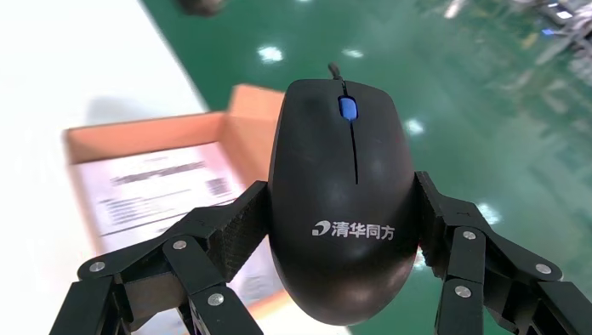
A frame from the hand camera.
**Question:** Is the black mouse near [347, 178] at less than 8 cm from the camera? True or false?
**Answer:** False

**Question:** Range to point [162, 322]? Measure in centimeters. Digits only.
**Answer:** 32.7

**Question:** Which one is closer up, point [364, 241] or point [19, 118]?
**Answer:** point [364, 241]

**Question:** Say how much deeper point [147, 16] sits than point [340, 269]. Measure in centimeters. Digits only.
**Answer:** 52.5

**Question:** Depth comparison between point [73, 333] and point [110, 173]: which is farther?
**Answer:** point [110, 173]

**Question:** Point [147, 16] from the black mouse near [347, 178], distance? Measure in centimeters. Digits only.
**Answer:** 63.9

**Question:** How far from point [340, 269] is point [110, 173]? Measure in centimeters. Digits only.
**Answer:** 35.1

